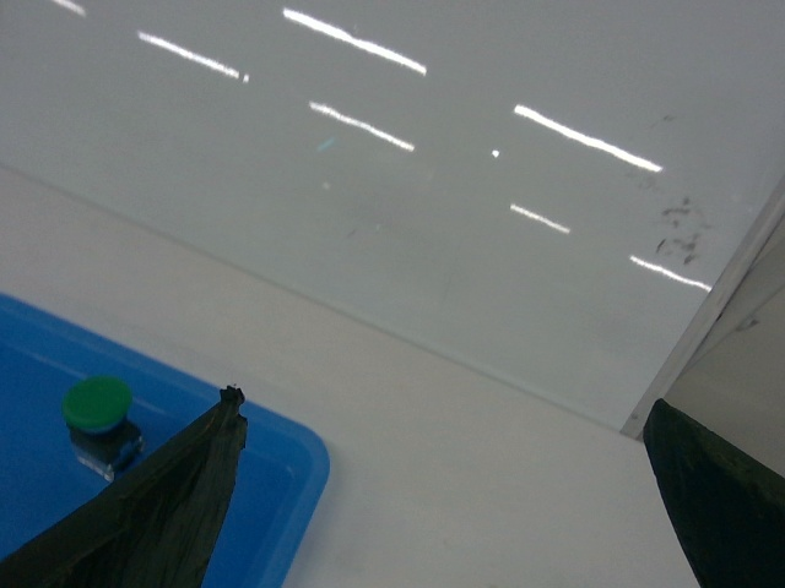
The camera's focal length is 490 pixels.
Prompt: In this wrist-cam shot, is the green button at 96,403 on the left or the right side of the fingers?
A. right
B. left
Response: B. left

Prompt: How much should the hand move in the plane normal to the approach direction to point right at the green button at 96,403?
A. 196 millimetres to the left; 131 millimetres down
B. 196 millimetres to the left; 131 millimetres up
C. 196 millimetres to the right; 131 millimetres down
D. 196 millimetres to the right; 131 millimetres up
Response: A. 196 millimetres to the left; 131 millimetres down

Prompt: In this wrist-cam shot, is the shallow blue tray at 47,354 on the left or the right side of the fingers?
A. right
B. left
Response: B. left

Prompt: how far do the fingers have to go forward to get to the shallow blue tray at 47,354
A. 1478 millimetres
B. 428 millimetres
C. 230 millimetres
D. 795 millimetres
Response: C. 230 millimetres

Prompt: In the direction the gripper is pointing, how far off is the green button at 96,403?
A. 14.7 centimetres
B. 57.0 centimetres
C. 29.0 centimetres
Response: A. 14.7 centimetres

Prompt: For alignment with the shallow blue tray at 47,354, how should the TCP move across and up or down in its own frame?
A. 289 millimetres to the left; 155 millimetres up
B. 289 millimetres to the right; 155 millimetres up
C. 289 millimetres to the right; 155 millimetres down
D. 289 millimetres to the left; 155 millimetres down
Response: D. 289 millimetres to the left; 155 millimetres down

